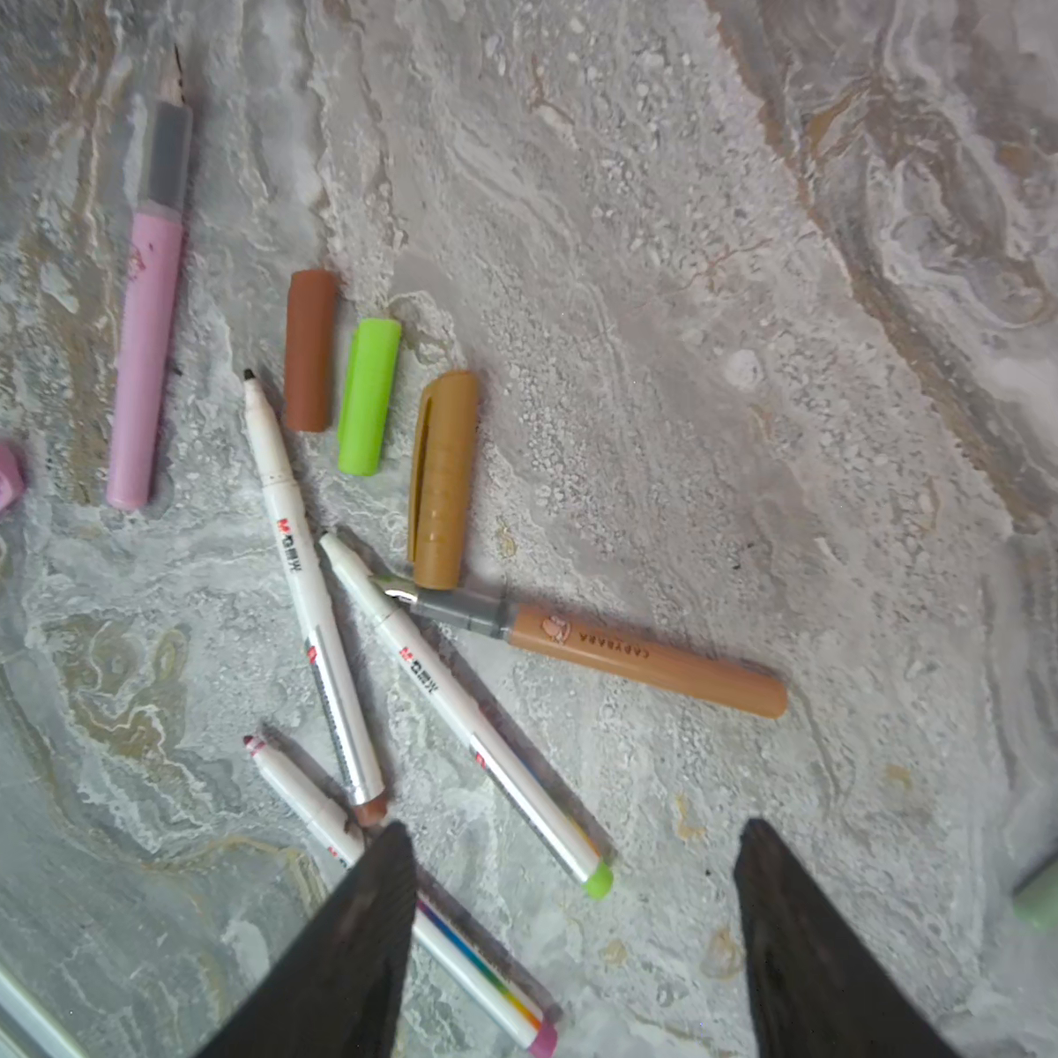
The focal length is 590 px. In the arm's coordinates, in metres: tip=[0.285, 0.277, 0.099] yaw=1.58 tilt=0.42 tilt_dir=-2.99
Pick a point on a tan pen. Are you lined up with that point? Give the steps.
Tan pen: pixel (636, 660)
Spot straight below the gripper: (588, 682)
Gap right in the image ≈ 0.014 m
Gap up in the image ≈ 0.010 m
Image right, in the arm's axes = (cos(yaw), sin(yaw)) = (cos(1.58), sin(1.58)) = (-0.009, 1.000)
Image up, in the arm's axes = (-sin(yaw), cos(yaw)) = (-1.000, -0.009)
Move = gap right × image right + gap up × image up = 0.014 × (-0.009, 1.000) + 0.010 × (-1.000, -0.009) = (-0.010, 0.014) m
New position = tip + move = (0.285, 0.277) + (-0.010, 0.014) = (0.275, 0.291) m
Distance to move = √((-0.010)² + 0.014²) = 0.017 m
Lined up (within 0.02 m)? 0.017 < 0.02, so yes
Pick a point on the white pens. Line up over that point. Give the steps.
White pens: pixel (316, 596)
Spot straight below the gripper: (588, 682)
Gap right in the image ≈ -0.081 m
Gap up in the image ≈ 0.025 m
Image right, in the arm's axes = (cos(yaw), sin(yaw)) = (cos(1.58), sin(1.58)) = (-0.009, 1.000)
Image up, in the arm's axes = (-sin(yaw), cos(yaw)) = (-1.000, -0.009)
Move = gap right × image right + gap up × image up = -0.081 × (-0.009, 1.000) + 0.025 × (-1.000, -0.009) = (-0.024, -0.081) m
New position = tip + move = (0.285, 0.277) + (-0.024, -0.081) = (0.261, 0.196) m
Distance to move = √((-0.024)² + (-0.081)²) = 0.084 m
Lined up before the move (within 0.02 m)? 0.084 ≥ 0.02, so no
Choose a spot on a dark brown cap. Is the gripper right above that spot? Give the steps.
Dark brown cap: pixel (309, 352)
Spot straight below the gripper: (588, 682)
Gap right in the image ≈ -0.080 m
Gap up in the image ≈ 0.091 m
Image right, in the arm's axes = (cos(yaw), sin(yaw)) = (cos(1.58), sin(1.58)) = (-0.009, 1.000)
Image up, in the arm's axes = (-sin(yaw), cos(yaw)) = (-1.000, -0.009)
Move = gap right × image right + gap up × image up = -0.080 × (-0.009, 1.000) + 0.091 × (-1.000, -0.009) = (-0.090, -0.081) m
New position = tip + move = (0.285, 0.277) + (-0.090, -0.081) = (0.195, 0.196) m
Distance to move = √((-0.090)² + (-0.081)²) = 0.121 m
Lined up (within 0.02 m)? 0.121 ≥ 0.02, so no
